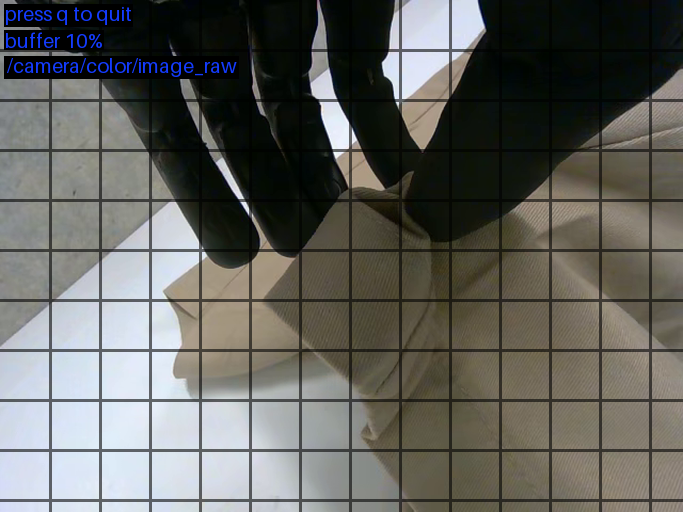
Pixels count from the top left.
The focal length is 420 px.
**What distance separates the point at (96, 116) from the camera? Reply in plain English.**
About 614 mm.

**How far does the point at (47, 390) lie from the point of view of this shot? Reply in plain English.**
It's 440 mm away.

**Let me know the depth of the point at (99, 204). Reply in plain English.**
That's 645 mm.

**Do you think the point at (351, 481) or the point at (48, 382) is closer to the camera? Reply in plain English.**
It's the point at (351, 481).

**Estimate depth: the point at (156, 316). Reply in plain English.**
I'd estimate 438 mm.

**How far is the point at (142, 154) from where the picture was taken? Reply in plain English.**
It's 664 mm away.

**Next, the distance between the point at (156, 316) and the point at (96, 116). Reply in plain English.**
Around 364 mm, point to point.

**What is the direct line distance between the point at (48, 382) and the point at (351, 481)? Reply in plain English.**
Best guess: 400 mm.

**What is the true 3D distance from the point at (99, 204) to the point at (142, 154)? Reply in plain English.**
The distance is about 102 mm.

